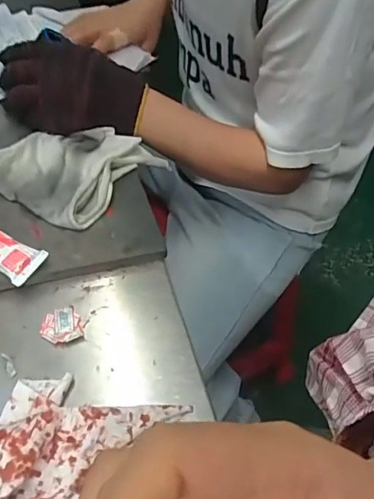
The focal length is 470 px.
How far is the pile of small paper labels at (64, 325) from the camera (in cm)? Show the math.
Edge pixels: (39, 330), (84, 330)
True size ≈ 3.6 cm
Size in pixels = 84 - 39 = 45 px
Distance = focal length × true size / size in pixels = 470 × 3.6 / 45 = 37.6 cm
